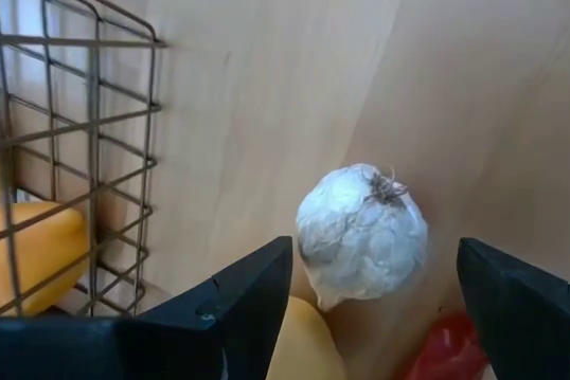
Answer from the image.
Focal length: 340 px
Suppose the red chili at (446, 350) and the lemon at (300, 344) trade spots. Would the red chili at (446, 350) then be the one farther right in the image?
no
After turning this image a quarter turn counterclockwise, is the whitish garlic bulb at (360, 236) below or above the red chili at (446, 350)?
below
